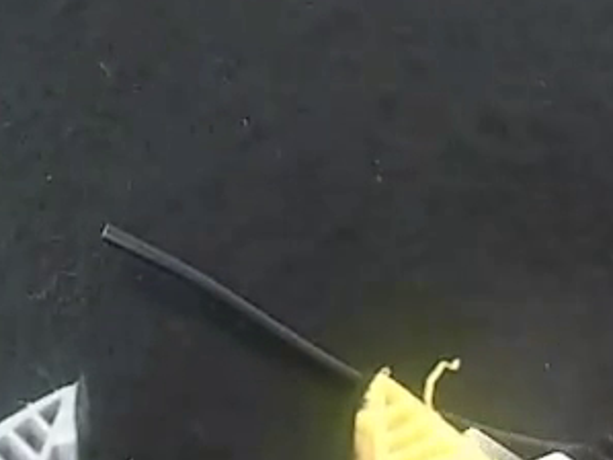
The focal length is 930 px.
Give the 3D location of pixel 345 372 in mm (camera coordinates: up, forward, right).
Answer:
(-29, 190, 8)

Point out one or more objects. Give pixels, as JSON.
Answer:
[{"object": "thin black wire", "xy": [230, 298]}]

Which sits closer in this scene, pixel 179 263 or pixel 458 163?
pixel 179 263

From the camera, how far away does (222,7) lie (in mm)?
223

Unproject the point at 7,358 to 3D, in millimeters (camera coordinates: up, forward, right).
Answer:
(-24, 168, -55)

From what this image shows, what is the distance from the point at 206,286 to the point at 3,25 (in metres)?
0.074

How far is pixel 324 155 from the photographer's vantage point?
21.4 cm

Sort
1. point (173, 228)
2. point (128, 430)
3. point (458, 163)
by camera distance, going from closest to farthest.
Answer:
point (128, 430)
point (173, 228)
point (458, 163)

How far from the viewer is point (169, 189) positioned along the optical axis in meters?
0.196

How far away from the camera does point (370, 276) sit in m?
0.204

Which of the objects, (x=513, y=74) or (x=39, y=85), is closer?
(x=39, y=85)

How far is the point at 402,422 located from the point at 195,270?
0.084 m

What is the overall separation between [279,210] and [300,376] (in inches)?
1.47

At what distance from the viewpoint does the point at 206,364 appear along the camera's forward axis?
18.1 centimetres

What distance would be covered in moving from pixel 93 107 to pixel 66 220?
0.029 metres

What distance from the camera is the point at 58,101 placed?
0.643 feet

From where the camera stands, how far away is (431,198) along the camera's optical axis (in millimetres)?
219

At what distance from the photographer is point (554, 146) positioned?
9.38 inches
